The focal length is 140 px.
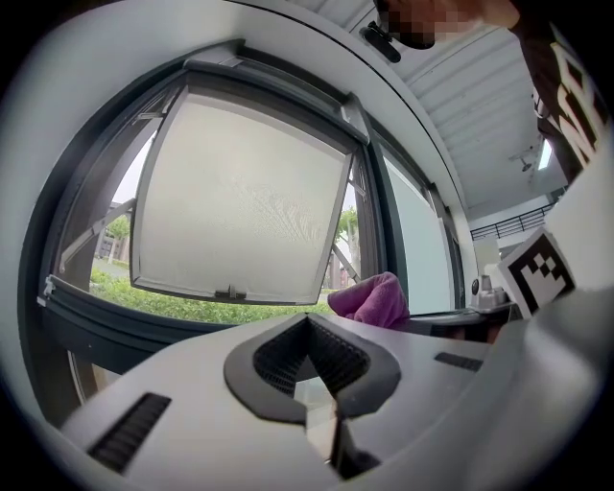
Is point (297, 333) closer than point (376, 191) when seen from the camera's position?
Yes

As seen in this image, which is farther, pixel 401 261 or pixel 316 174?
pixel 316 174

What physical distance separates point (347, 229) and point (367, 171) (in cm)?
25.3

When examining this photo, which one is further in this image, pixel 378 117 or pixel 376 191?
pixel 378 117

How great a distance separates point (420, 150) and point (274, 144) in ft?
5.254

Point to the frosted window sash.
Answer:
(240, 201)

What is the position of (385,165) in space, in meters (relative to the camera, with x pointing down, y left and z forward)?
(-0.343, -0.346, 0.543)

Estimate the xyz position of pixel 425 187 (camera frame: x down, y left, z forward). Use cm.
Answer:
(-73.7, -156.5, 151.5)

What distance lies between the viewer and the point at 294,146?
0.525 m

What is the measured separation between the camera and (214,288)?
456 mm

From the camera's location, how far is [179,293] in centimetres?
40.0

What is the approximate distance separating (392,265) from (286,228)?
0.394 m

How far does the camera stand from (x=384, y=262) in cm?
40.3

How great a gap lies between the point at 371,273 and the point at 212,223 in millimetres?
550

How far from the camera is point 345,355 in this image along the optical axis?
6.5 cm

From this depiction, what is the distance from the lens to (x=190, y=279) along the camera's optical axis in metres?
0.415

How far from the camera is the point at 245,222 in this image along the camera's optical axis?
0.488m

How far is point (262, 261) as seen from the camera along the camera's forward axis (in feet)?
1.737

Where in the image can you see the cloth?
[373, 299]
